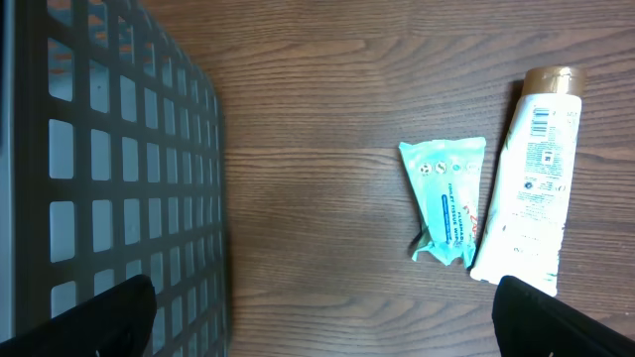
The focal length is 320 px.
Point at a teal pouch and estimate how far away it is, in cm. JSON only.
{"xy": [442, 162], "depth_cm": 31.5}
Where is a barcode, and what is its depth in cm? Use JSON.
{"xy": [541, 112], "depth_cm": 29.3}
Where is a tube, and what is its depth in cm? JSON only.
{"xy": [519, 253], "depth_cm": 30.6}
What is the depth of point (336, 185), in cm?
35.9
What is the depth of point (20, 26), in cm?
12.2
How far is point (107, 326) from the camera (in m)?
0.071
